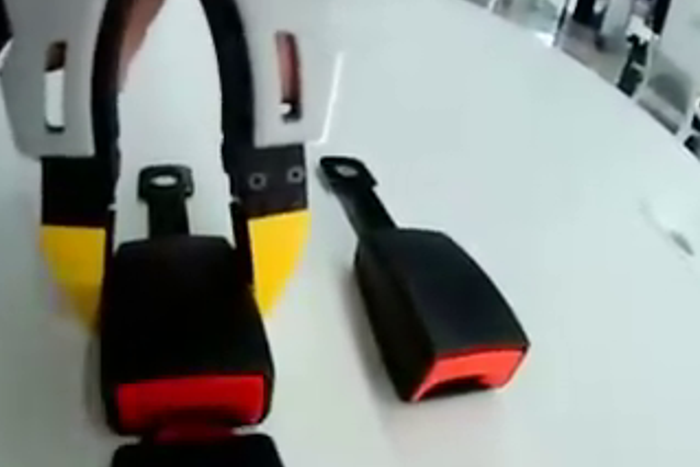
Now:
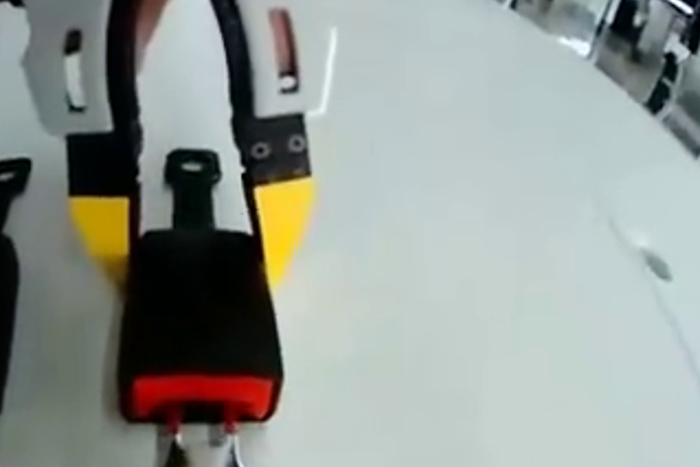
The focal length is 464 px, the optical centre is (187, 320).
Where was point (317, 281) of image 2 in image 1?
hidden
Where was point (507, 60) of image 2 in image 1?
[518, 65]
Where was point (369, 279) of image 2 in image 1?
[513, 268]
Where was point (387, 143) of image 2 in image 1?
[473, 150]
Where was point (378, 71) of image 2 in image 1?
[433, 83]
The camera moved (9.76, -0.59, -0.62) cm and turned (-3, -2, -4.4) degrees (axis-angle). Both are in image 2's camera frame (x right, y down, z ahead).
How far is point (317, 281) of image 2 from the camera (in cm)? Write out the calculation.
Match in image 1: hidden, so can't triangulate
Estimated depth ~ 19.6 cm
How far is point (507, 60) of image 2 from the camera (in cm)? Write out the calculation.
Match in image 1: (518, 65)
Lens distortion: too large to triangulate
Estimated depth ~ 45.2 cm
